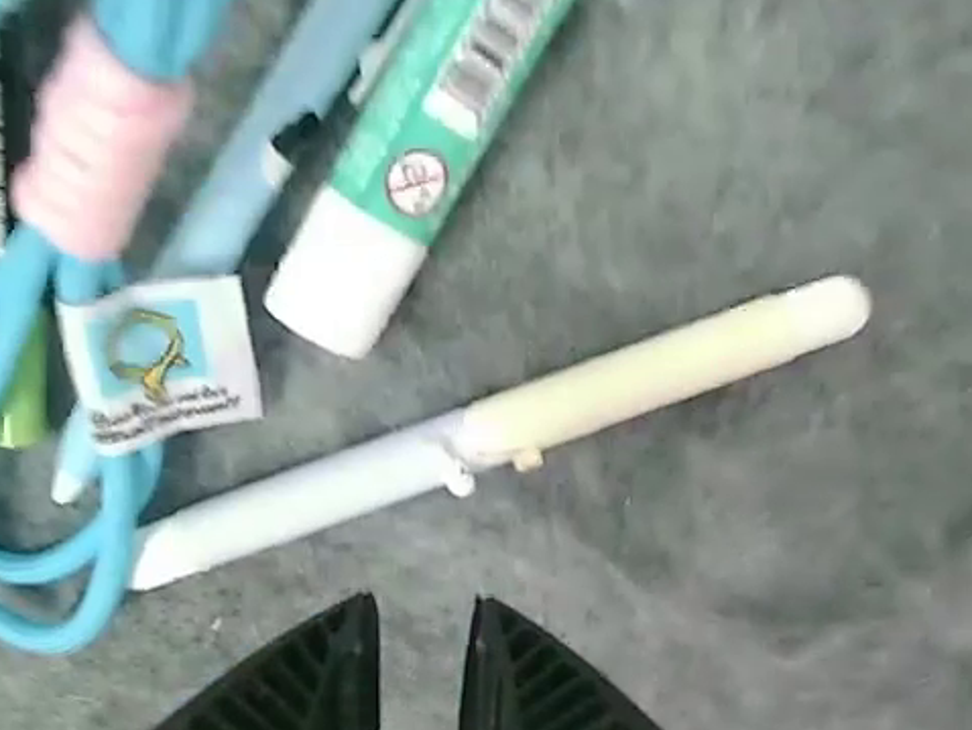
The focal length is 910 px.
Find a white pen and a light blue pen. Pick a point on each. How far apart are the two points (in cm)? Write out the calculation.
White pen: pixel (501, 432), depth ≈ 16.2 cm
Light blue pen: pixel (295, 114), depth ≈ 14.6 cm
Difference across the image ≈ 6.0 cm
Depth difference = 16.2 − 14.6 = 1.6 cm
Total distance = √(difference across the image² + depth difference²) = √(6.0² + 1.6²) = 6.2 cm
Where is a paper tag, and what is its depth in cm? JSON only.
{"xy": [153, 358], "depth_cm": 14.9}
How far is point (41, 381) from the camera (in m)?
0.163
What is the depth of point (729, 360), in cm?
16.2
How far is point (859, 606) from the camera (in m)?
0.179
